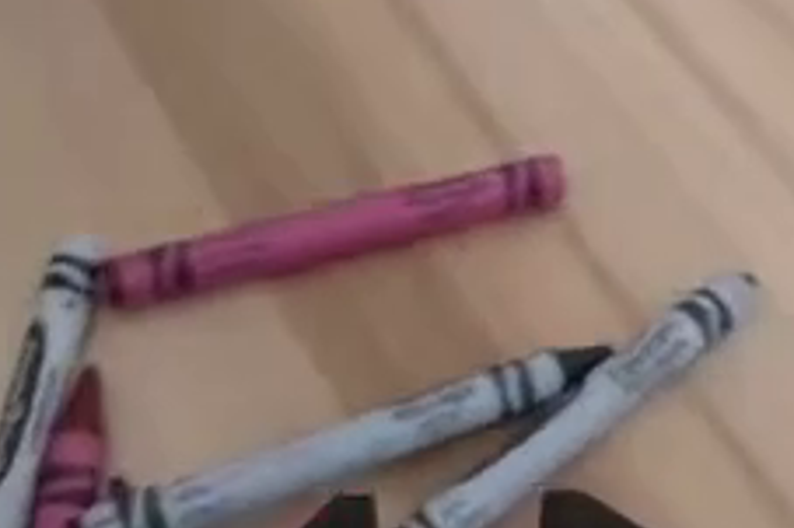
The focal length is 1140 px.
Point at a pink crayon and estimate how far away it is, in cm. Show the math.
Position in the image: (313, 239)
Endpoints: (101, 289), (563, 176)
Size in pixels = √((563 - 101)² + (289 - 176)²) = 476 px
Real size ≈ 8.0 cm
Depth = focal length × real size / size in pixels = 1140 × 8.0 / 476 = 19.2 cm
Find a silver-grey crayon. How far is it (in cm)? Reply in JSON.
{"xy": [155, 519], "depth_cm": 16.3}
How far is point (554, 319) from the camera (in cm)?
19.2
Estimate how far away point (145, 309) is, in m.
0.191
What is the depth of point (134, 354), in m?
0.188
